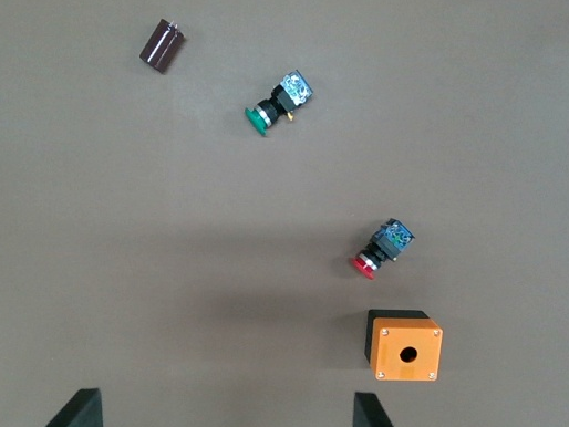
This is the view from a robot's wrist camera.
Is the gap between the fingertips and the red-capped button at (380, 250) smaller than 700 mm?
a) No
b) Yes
b) Yes
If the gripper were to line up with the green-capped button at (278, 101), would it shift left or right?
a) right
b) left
a) right
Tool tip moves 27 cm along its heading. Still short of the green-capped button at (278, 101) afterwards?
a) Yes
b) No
a) Yes
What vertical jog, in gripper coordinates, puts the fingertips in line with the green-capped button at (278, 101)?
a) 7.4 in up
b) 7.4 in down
a) 7.4 in up
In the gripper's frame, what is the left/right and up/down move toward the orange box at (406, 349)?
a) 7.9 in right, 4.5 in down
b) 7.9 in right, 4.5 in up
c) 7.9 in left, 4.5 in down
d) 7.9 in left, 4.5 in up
a) 7.9 in right, 4.5 in down
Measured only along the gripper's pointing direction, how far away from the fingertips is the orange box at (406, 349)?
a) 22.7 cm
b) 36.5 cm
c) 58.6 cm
b) 36.5 cm
